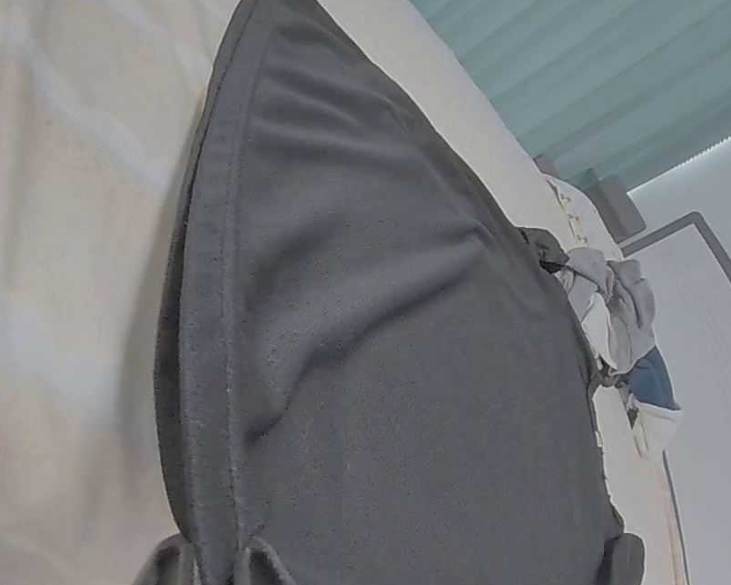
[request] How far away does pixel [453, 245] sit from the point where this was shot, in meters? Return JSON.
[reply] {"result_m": 0.320}
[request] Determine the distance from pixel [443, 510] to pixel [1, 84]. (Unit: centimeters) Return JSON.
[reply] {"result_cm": 23.8}
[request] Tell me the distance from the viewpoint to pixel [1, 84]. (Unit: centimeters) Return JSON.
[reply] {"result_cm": 10.1}
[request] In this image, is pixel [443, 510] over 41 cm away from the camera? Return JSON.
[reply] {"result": false}
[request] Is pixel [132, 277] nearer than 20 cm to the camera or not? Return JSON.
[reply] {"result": true}
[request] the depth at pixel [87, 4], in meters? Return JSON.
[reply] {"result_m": 0.147}
